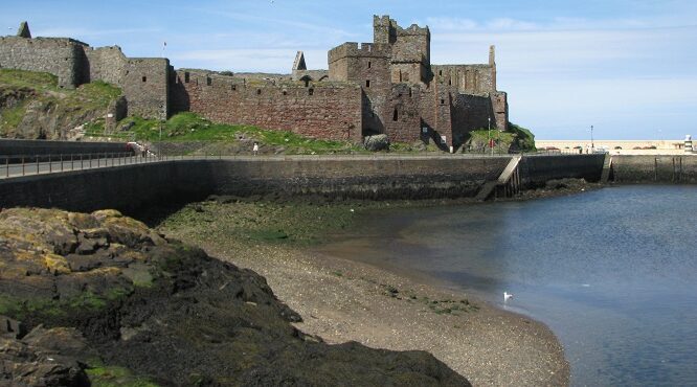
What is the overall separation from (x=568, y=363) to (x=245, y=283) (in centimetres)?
646

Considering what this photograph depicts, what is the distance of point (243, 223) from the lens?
30.8 meters

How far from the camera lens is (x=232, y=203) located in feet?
119

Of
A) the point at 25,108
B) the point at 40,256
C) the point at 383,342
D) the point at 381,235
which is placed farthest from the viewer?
the point at 25,108

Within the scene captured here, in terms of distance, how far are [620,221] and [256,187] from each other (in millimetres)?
17842

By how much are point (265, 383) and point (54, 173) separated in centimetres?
1268

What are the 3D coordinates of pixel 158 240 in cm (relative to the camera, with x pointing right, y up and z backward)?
(-392, -96, -1636)

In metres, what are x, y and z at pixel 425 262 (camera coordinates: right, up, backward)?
(2.46, -2.19, -25.36)

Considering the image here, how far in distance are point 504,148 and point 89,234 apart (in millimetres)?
44459

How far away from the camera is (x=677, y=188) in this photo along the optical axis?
59.4m

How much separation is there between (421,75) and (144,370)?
47.8 meters

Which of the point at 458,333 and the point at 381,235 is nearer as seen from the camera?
the point at 458,333

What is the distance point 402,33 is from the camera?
56562 mm

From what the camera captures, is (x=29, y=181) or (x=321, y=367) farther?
(x=29, y=181)

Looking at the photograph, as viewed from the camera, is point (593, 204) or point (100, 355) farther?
point (593, 204)

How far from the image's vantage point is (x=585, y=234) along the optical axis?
33562 millimetres

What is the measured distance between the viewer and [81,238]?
559 inches

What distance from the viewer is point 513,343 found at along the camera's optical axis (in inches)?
639

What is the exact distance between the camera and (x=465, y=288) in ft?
70.9

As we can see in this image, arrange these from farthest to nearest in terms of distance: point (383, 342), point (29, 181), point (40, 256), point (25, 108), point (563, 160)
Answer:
point (563, 160) > point (25, 108) > point (29, 181) > point (383, 342) > point (40, 256)

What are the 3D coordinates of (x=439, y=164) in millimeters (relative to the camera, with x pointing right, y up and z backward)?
(5004, 1591, -43875)

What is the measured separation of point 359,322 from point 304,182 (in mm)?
24581

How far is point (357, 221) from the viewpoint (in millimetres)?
34844
